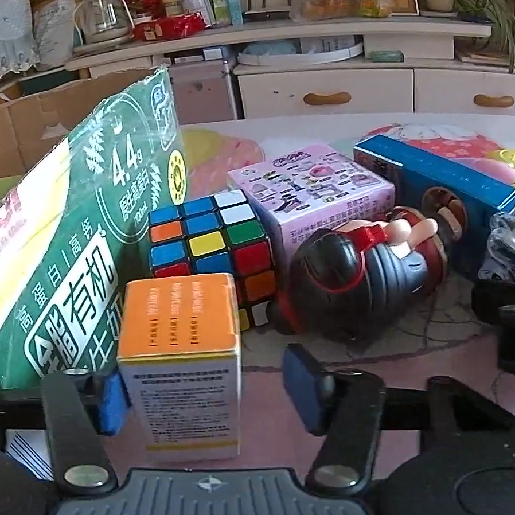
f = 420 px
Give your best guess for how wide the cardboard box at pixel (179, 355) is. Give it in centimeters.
3.1 centimeters

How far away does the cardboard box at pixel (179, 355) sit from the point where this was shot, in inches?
4.0 inches

